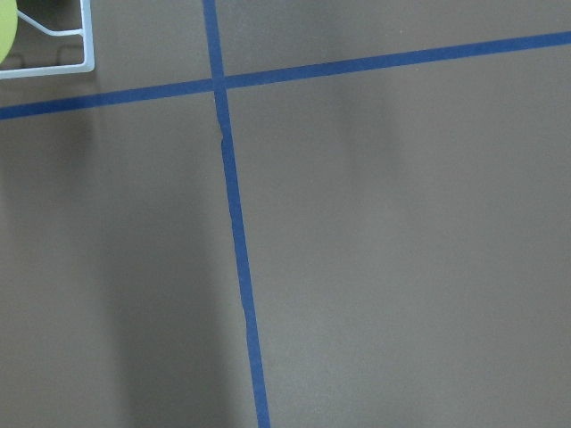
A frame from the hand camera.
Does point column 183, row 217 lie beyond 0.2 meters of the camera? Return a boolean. True
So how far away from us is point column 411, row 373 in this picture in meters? 0.34
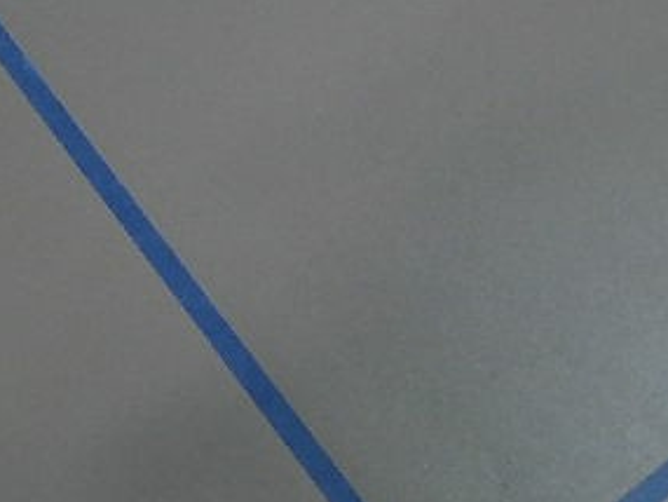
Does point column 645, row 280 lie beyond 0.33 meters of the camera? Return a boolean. True
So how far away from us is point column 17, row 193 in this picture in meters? 0.40
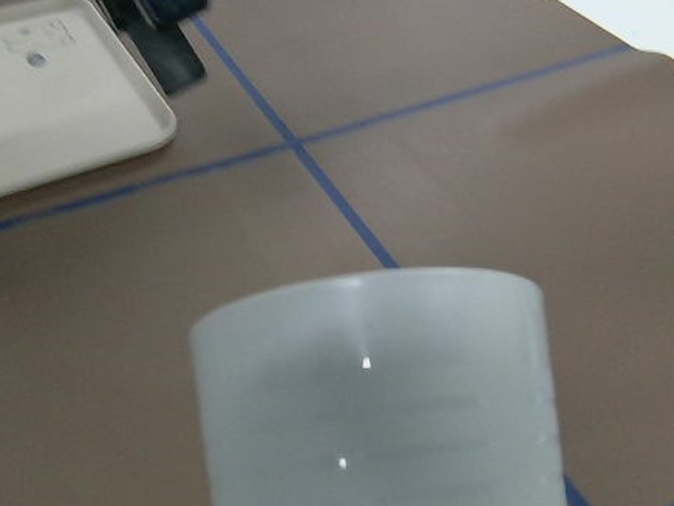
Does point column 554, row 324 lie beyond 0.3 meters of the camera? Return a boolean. True
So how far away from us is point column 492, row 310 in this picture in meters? 0.11
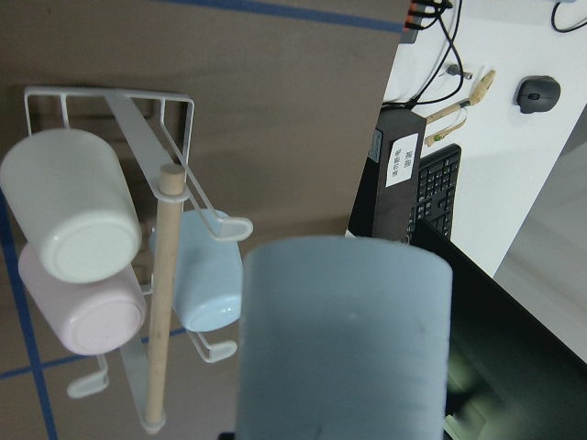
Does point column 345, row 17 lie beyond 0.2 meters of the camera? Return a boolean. True
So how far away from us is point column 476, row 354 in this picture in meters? 0.58
